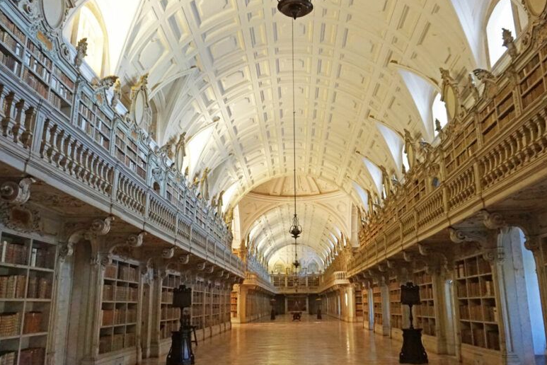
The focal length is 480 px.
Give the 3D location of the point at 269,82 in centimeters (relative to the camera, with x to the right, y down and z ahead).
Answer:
(-14, -408, 1935)

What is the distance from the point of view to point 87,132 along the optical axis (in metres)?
8.53

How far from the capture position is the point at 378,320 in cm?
2255

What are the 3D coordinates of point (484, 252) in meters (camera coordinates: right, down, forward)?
(4.41, 1.46, 9.85)

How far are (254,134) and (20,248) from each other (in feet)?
55.7

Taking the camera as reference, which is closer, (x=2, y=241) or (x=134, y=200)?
(x=2, y=241)

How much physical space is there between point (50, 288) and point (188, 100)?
1003cm

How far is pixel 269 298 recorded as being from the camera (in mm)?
55963

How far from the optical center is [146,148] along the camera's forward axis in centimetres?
1188

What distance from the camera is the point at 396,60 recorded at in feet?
49.6

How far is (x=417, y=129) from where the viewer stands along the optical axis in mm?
16337

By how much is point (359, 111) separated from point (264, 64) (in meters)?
4.69

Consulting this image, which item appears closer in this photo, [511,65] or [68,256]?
[511,65]

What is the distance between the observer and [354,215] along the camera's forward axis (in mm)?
36525

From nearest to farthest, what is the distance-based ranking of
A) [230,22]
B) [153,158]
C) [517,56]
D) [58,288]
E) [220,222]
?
[517,56] < [58,288] < [153,158] < [230,22] < [220,222]

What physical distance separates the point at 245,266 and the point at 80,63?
26.2 m

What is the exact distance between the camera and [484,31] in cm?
1109

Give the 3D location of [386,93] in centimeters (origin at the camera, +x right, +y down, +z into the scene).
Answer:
(411, -326, 1726)

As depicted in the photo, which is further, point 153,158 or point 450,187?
point 153,158

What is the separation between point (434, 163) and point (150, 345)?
9.22 meters

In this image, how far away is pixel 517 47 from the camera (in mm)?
9276

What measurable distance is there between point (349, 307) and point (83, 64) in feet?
96.6

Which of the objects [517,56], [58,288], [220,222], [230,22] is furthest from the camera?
[220,222]
